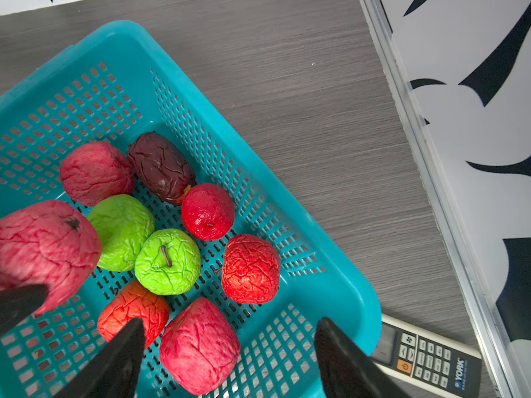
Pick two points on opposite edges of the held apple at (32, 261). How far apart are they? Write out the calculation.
True span ≈ 5.8 cm
Edge pixels: (6, 216), (58, 305)
Span in pixels = √((58 - 6)² + (305 - 216)²) = 103 px
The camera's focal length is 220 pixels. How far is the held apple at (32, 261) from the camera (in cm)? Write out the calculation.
Distance from the camera = focal length · true span / span in pixels = 220 · 5.8 / 103 = 12.4 cm
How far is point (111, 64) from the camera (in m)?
0.227
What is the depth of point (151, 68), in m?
0.223
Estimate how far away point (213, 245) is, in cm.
27.1
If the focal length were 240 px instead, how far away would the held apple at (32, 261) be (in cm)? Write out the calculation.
Distance from the camera = focal length · true span / span in pixels = 240 · 5.8 / 103 = 13.5 cm
